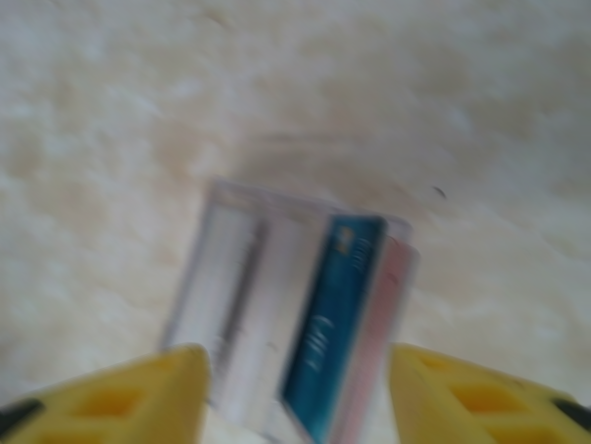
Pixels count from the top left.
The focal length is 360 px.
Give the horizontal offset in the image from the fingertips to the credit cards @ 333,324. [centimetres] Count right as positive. 1.5
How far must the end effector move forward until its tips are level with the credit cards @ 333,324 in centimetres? 4.3
